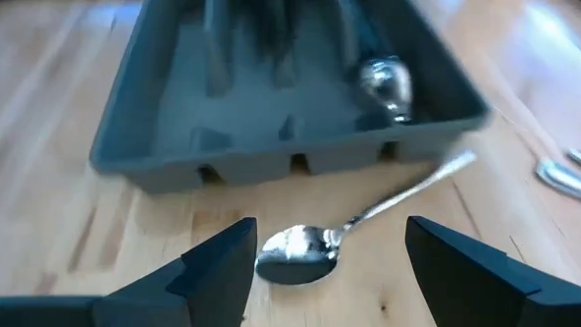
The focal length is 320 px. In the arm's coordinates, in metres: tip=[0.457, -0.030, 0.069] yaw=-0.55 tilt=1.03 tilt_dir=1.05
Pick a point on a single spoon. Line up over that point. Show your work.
Single spoon: pixel (315, 249)
Where the gripper would land: (332, 305)
Offset right in the image ≈ -0.008 m
Offset up in the image ≈ 0.026 m
Image right, in the arm's axes = (cos(yaw), sin(yaw)) = (cos(-0.55), sin(-0.55)) = (0.853, -0.523)
Image up, in the arm's axes = (-sin(yaw), cos(yaw)) = (0.523, 0.853)
Move = offset right * image right + offset up * image up = -0.008 * (0.853, -0.523) + 0.026 * (0.523, 0.853) = (0.007, 0.026) m
New position = tip + move = (0.457, -0.030) + (0.007, 0.026) = (0.464, -0.004) m
Distance to move = sqrt(0.007^2 + 0.026^2) = 0.027 m
Lined up to begin with (within 0.02 m)? 0.027 >= 0.02, so no
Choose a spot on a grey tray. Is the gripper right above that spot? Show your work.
Grey tray: pixel (168, 161)
Where the gripper would land: (332, 305)
Offset right in the image ≈ -0.089 m
Offset up in the image ≈ 0.065 m
Image right, in the arm's axes = (cos(yaw), sin(yaw)) = (cos(-0.55), sin(-0.55)) = (0.853, -0.523)
Image up, in the arm's axes = (-sin(yaw), cos(yaw)) = (0.523, 0.853)
Move = offset right * image right + offset up * image up = -0.089 * (0.853, -0.523) + 0.065 * (0.523, 0.853) = (-0.042, 0.102) m
New position = tip + move = (0.457, -0.030) + (-0.042, 0.102) = (0.415, 0.072) m
Distance to move = sqrt((-0.042)^2 + 0.102^2) = 0.110 m
Lined up (within 0.02 m)? 0.110 >= 0.02, so no
